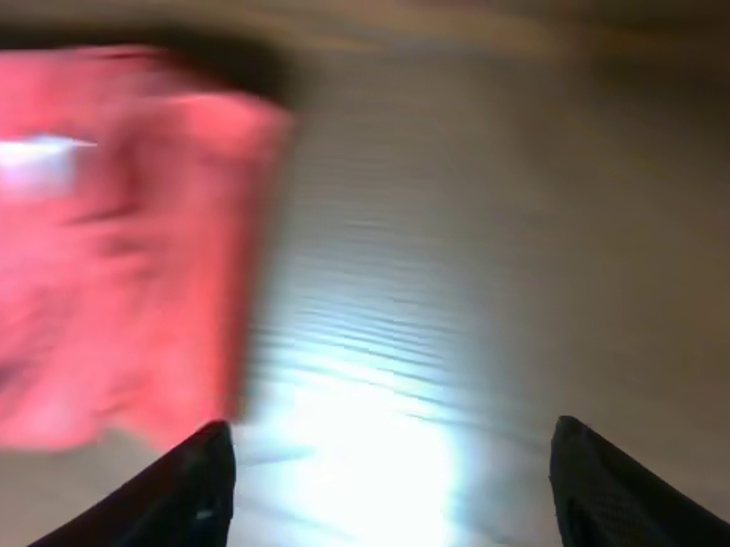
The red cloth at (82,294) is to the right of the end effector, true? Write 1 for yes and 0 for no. 0
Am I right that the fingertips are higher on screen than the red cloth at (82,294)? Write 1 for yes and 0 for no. 0
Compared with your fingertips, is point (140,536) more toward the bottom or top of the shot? bottom
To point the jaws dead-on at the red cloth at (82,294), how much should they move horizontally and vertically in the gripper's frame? left 145 mm; down 34 mm
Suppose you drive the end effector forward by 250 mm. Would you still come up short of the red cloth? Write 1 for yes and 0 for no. 0
